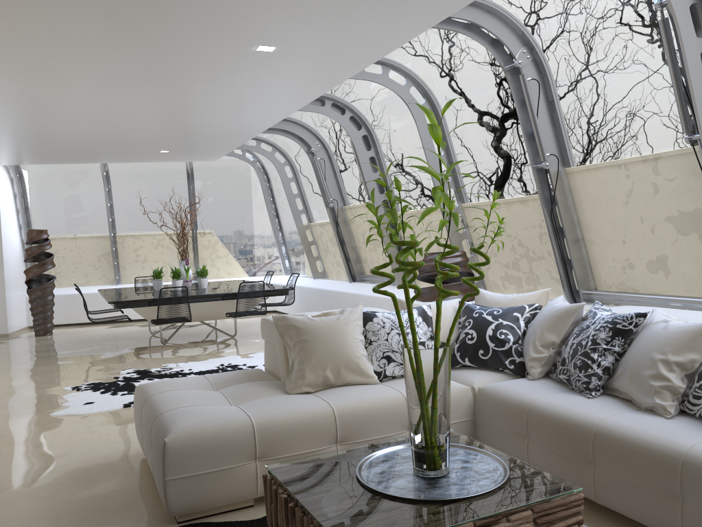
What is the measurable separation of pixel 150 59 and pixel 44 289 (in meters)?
6.83

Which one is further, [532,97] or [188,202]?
[188,202]

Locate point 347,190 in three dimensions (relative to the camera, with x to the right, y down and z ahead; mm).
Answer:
(-47, -1112, 9261)

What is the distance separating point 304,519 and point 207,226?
1056cm

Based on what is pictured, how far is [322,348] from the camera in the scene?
12.3ft

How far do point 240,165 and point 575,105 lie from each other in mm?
8032

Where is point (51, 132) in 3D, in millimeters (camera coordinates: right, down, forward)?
(-3751, -1633, 7602)

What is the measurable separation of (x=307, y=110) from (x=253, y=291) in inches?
95.8

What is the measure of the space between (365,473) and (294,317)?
5.20 feet

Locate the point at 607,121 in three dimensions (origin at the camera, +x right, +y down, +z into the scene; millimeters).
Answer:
(2022, -1118, 4801)

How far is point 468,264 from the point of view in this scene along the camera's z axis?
242 centimetres

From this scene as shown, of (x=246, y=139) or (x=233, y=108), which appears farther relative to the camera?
(x=246, y=139)

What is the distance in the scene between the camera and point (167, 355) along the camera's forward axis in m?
7.96

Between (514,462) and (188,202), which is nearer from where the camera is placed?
(514,462)

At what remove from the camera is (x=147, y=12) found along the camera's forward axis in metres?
3.91

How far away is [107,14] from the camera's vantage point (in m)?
3.91

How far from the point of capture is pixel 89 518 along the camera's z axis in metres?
3.16

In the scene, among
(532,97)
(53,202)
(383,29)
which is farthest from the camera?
(53,202)

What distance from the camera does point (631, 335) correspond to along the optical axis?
325cm

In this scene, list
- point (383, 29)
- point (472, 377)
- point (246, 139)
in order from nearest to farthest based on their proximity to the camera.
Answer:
point (472, 377), point (383, 29), point (246, 139)

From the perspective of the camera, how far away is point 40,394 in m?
6.04

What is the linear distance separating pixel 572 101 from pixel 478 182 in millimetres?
1576

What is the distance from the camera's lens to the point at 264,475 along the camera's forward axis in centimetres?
262
